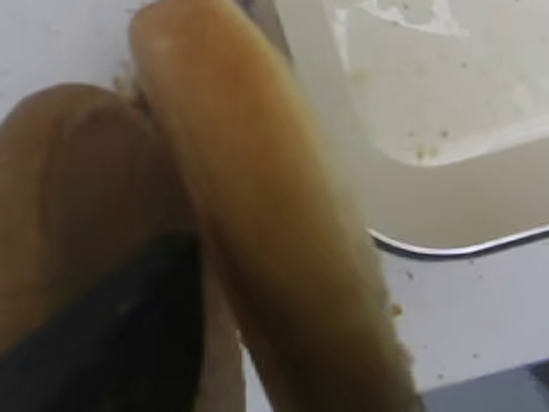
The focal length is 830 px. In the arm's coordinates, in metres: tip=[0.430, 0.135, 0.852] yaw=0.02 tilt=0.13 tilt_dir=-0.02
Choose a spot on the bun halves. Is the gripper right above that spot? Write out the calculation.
Bun halves: at (259, 240)
Where the gripper would land: (384, 289)
Gap right in the image ≈ -0.017 m
Gap up in the image ≈ 0.016 m
Image right, in the arm's axes = (cos(yaw), sin(yaw)) = (cos(0.02), sin(0.02)) = (1.000, 0.020)
Image up, in the arm's axes = (-sin(yaw), cos(yaw)) = (-0.020, 1.000)
Move = gap right · image right + gap up · image up = -0.017 · (1.000, 0.020) + 0.016 · (-0.020, 1.000) = (-0.017, 0.016) m
Target = tip + move = (0.430, 0.135) + (-0.017, 0.016) = (0.413, 0.151) m
Distance to move = √((-0.017)² + 0.016²) = 0.023 m
Lined up (within 0.02 m)? 0.023 ≥ 0.02, so no
